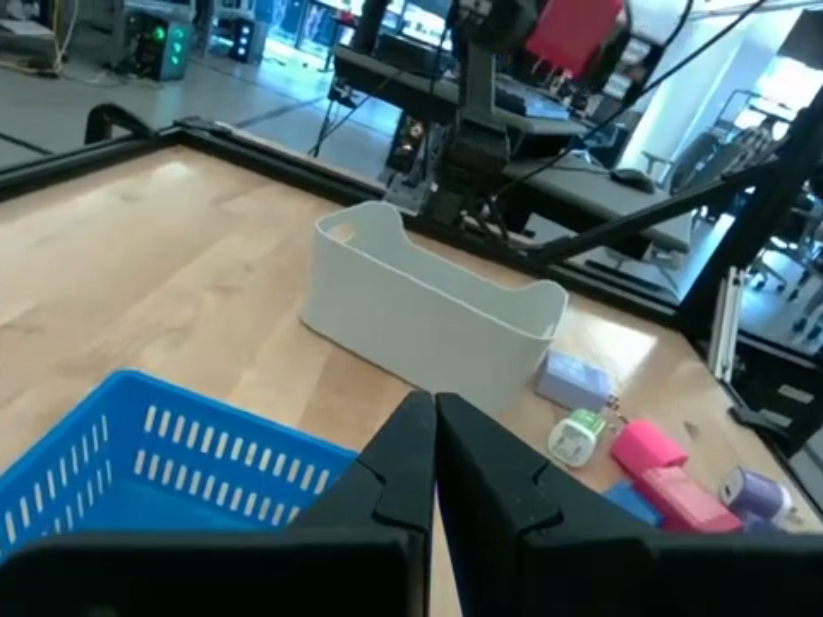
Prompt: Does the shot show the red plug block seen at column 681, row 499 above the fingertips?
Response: no

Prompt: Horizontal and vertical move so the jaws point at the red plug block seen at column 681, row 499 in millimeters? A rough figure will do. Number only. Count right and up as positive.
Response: (190, -187)

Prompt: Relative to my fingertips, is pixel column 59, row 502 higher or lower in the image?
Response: lower

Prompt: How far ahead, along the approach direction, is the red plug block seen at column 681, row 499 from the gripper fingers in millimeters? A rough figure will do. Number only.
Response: 208

